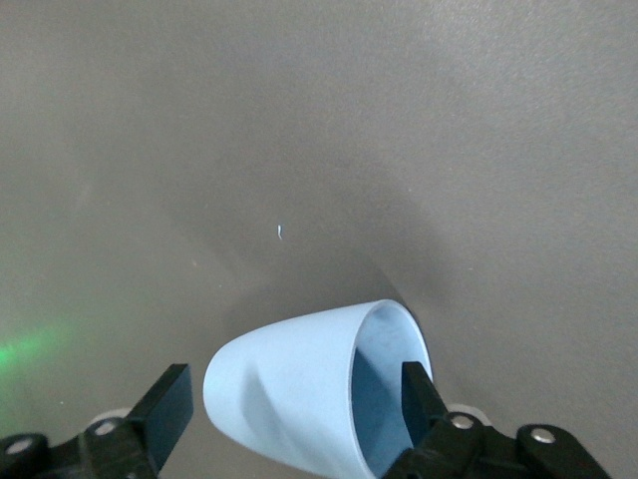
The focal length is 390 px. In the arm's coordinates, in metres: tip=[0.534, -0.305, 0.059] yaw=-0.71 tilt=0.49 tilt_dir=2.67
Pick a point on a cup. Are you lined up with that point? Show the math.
Cup: at (302, 389)
Where the gripper would land: (297, 390)
Gap right in the picture ≈ 0.008 m
Gap up in the picture ≈ 0.008 m
Picture right, in the arm's axes = (cos(yaw), sin(yaw)) = (cos(-0.71), sin(-0.71)) = (0.758, -0.652)
Picture up, in the arm's axes = (-sin(yaw), cos(yaw)) = (0.652, 0.758)
Move = gap right × picture right + gap up × picture up = 0.008 × (0.758, -0.652) + 0.008 × (0.652, 0.758) = (0.011, 0.001) m
New position = tip + move = (0.534, -0.305) + (0.011, 0.001) = (0.545, -0.304) m
Length of the move = √(0.011² + 0.001²) = 0.011 m
Lined up (within 0.02 m)? 0.011 < 0.02, so yes
